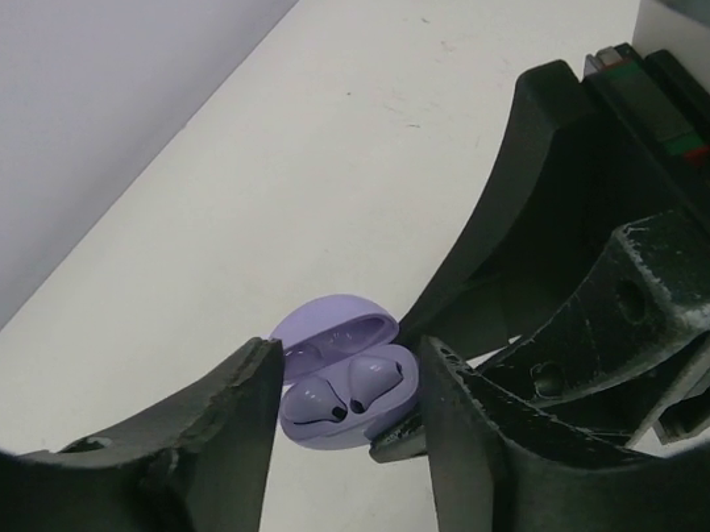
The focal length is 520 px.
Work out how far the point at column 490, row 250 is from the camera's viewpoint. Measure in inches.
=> Somewhere near 5.5 inches.
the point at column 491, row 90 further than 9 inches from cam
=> yes
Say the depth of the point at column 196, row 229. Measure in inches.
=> I'd estimate 21.4 inches.
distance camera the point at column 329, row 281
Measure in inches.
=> It's 17.7 inches away.
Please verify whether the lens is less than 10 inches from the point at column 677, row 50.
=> yes
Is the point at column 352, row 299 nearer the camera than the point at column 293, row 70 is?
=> yes
